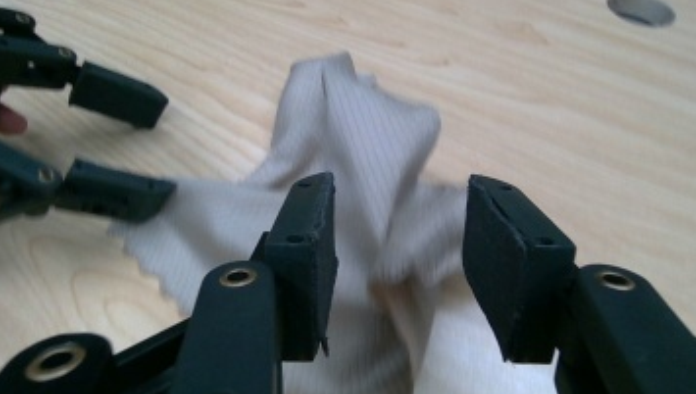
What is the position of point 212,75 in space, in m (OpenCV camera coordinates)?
(-0.083, -0.075, 0.264)

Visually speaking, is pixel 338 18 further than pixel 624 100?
Yes

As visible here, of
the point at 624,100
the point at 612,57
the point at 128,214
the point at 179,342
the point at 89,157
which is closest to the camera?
the point at 179,342

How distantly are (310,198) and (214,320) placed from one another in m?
0.036

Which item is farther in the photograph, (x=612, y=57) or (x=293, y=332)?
(x=612, y=57)

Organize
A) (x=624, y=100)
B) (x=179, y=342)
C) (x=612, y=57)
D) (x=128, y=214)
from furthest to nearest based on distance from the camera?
(x=612, y=57), (x=624, y=100), (x=128, y=214), (x=179, y=342)

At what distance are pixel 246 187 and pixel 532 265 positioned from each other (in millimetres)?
150

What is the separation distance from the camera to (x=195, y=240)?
18.7 centimetres

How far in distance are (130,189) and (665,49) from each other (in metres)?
0.340

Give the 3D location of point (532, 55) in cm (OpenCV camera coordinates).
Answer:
(12.2, -9.4, 27.7)

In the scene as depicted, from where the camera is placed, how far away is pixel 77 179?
0.550 feet

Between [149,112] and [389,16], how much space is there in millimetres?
176

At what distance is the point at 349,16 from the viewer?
30.3cm

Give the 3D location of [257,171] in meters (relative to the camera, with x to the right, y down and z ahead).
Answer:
(-0.044, -0.013, 0.211)

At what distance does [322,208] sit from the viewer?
0.086 m

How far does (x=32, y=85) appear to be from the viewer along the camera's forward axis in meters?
0.191

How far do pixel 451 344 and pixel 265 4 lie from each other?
0.874 feet

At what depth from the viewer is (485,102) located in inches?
9.78

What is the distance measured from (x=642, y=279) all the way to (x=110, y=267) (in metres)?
0.191

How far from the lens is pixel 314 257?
0.241 feet

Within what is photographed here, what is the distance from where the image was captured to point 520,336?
7.6cm

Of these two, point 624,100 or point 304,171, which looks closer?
point 304,171

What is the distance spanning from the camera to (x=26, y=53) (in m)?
0.180
